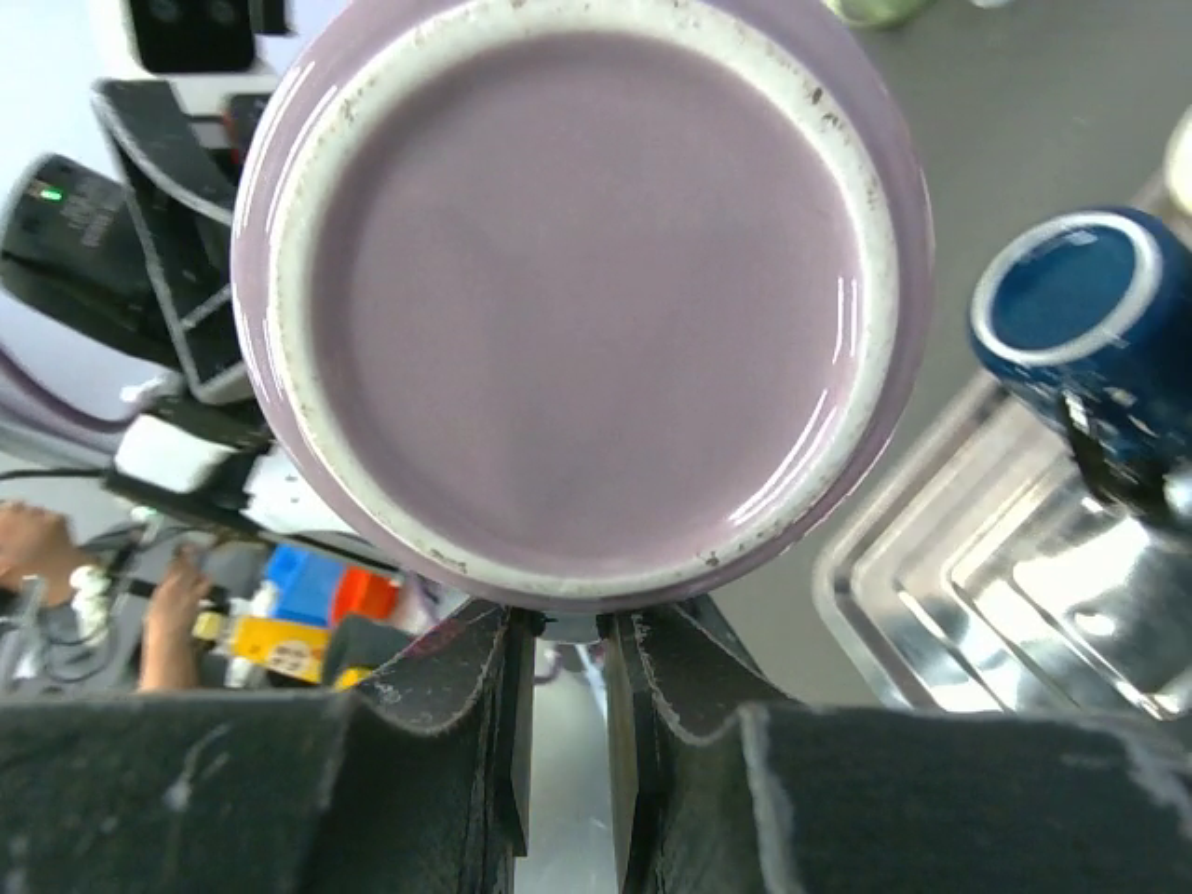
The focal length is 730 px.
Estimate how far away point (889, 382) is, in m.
0.087
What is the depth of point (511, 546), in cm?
9.2
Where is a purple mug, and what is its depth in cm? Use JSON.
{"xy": [582, 261], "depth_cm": 8.1}
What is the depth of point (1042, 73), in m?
0.462
